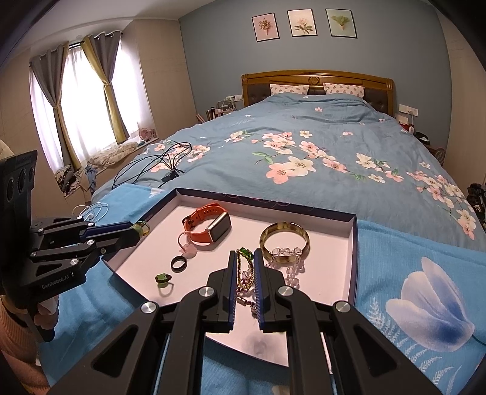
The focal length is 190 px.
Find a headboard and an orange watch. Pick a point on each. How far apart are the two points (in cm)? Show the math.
Headboard: pixel (378, 89), depth ~ 121.9 cm
Orange watch: pixel (221, 224), depth ~ 24.9 cm
Difference in the image plane ~ 187.9 cm
Depth difference = 121.9 - 24.9 = 97.0 cm
Total distance = sqrt(difference in the image plane**2 + depth difference**2) = sqrt(187.9**2 + 97.0**2) = 211.5 cm
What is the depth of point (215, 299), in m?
0.08
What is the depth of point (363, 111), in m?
1.18
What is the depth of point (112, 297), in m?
0.18
